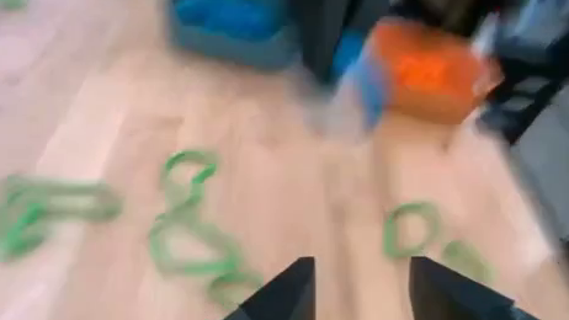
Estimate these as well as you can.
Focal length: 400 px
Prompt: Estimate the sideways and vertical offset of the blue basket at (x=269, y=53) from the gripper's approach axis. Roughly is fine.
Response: The in-plane displacement from the gripper axis to the blue basket at (x=269, y=53) amounts to 75 mm left and 71 mm up.

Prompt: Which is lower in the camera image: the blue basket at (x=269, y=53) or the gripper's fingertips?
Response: In the camera image, the gripper's fingertips appear lower than the blue basket at (x=269, y=53).

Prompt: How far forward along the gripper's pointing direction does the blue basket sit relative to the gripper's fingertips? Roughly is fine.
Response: 382 mm along the approach axis.

